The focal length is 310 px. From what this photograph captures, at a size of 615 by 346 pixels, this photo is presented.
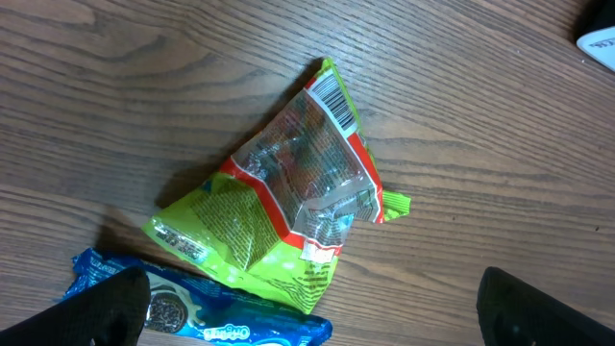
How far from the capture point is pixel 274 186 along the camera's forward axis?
20.2 centimetres

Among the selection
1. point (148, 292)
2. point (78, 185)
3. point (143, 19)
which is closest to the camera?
point (148, 292)

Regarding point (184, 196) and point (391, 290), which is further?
point (391, 290)

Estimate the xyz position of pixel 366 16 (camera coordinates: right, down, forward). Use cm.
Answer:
(3.8, -10.4, 20.5)

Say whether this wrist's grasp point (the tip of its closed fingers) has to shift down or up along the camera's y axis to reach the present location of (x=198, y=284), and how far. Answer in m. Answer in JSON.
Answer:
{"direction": "down", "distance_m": 0.050}

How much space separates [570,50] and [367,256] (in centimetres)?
22.5

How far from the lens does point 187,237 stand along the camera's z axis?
0.667ft

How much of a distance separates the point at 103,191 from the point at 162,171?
0.140 feet

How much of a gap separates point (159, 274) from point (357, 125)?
0.563ft

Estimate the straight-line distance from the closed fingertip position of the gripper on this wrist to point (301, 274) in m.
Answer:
0.121

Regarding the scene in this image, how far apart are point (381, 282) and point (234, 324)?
0.429ft

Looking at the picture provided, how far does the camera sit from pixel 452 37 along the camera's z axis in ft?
0.719

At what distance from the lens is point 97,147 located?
0.203 m

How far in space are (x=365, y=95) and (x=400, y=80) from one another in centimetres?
2.7

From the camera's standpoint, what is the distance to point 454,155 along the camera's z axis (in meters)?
0.250

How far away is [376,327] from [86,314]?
27.9 cm

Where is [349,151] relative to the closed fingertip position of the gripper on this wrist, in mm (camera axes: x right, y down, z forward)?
(25, -47, 90)

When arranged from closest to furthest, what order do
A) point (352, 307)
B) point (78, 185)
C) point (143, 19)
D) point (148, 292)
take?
point (148, 292) < point (143, 19) < point (78, 185) < point (352, 307)

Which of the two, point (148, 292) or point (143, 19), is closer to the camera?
point (148, 292)

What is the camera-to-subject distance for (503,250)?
0.957 ft

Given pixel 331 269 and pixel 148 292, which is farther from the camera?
pixel 331 269

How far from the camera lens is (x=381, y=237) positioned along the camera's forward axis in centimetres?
26.4

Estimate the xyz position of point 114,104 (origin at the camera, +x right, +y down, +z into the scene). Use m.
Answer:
(-0.124, -0.045, 0.197)

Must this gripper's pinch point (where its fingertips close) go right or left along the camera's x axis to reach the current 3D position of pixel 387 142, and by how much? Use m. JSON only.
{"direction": "right", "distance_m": 0.060}

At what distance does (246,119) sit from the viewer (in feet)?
0.701

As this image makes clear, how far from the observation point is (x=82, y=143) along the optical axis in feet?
0.660

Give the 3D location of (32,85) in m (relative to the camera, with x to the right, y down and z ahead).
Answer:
(-0.167, -0.054, 0.186)
